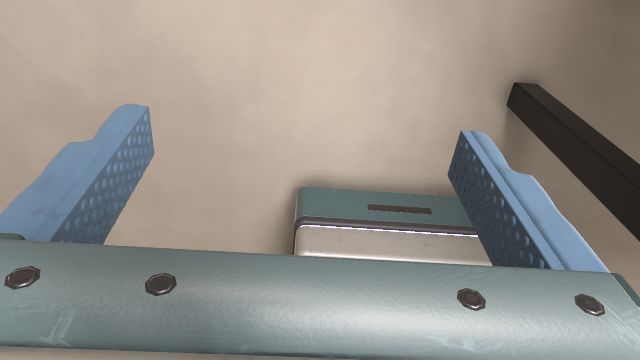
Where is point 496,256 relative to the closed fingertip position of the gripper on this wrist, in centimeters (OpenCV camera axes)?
(5.6, 3.6, -3.6)

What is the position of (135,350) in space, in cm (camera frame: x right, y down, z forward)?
(-2.6, 2.4, 6.2)

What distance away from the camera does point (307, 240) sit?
0.836 metres

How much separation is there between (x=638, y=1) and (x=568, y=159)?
38.3cm

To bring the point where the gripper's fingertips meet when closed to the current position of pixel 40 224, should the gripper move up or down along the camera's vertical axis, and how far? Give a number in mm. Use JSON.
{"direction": "down", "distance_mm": 24}

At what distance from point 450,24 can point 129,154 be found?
2.712 ft

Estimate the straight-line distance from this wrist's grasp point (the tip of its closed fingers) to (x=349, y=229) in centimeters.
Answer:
72.5

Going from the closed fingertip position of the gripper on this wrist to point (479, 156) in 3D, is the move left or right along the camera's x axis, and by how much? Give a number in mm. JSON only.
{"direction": "right", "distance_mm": 57}

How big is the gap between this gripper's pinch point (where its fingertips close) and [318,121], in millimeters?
793

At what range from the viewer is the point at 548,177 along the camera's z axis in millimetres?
1039

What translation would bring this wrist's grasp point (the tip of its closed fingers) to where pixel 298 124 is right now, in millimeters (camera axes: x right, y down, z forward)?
(-41, -105, 788)

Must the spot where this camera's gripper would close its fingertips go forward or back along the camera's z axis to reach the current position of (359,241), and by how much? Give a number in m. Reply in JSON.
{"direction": "forward", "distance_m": 0.685}

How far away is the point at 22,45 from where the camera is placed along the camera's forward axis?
2.786ft

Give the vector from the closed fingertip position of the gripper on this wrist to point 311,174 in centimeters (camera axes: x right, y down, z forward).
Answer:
(-1.5, 0.1, 85.5)

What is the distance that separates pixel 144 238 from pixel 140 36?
19.86 inches

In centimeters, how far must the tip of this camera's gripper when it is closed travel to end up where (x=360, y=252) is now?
67.9

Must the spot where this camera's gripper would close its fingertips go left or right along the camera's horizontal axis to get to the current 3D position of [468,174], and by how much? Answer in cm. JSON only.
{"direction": "right", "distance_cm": 5.6}

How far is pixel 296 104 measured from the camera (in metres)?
0.927

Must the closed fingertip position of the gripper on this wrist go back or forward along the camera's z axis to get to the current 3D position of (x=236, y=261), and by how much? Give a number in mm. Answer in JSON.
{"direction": "back", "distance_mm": 88}

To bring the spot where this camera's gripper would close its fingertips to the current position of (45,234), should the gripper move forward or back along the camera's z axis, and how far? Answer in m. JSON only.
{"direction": "back", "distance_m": 0.068}
